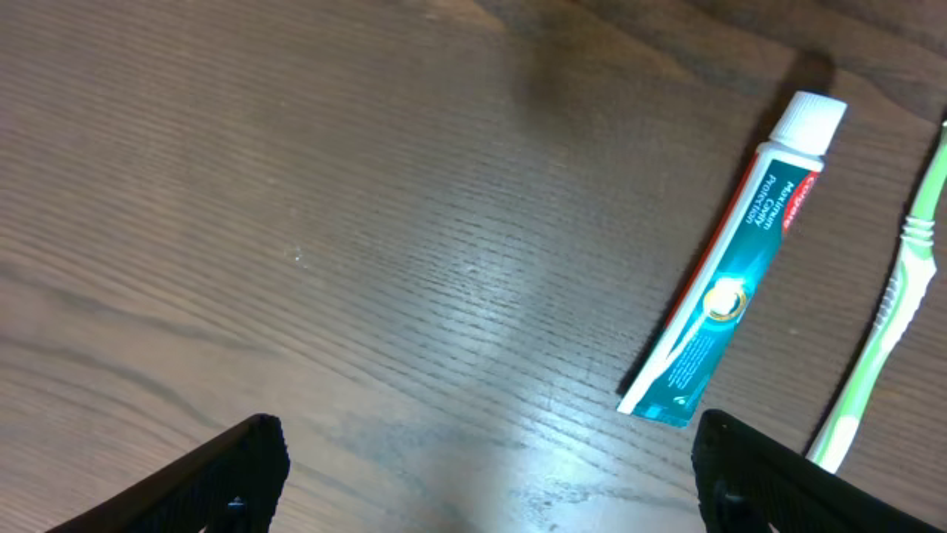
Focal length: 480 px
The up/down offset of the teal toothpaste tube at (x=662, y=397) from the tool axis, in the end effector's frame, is 2.8 inches down.
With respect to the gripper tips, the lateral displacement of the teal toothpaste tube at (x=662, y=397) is 3.2 inches to the right.
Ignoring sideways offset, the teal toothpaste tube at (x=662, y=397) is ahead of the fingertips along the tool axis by 3.6 inches.
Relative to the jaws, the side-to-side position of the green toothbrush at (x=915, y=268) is 6.2 inches to the right.
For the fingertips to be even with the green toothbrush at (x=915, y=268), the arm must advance 3.3 inches.
